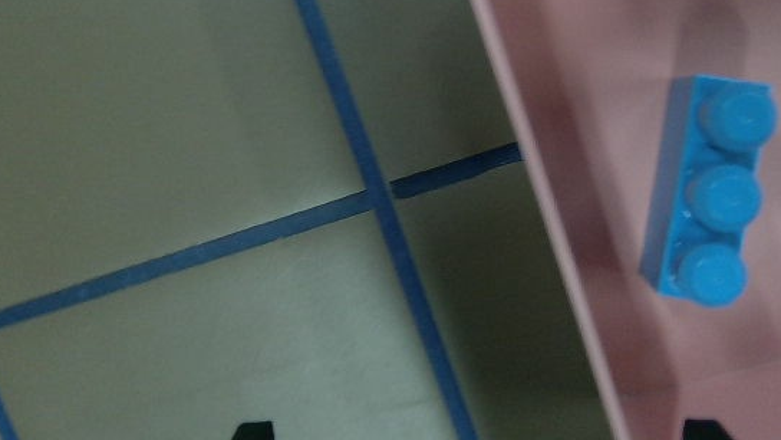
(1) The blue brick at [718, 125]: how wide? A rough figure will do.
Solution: 5cm
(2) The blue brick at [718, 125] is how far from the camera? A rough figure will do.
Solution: 28cm
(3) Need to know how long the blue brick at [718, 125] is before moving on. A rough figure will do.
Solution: 10cm
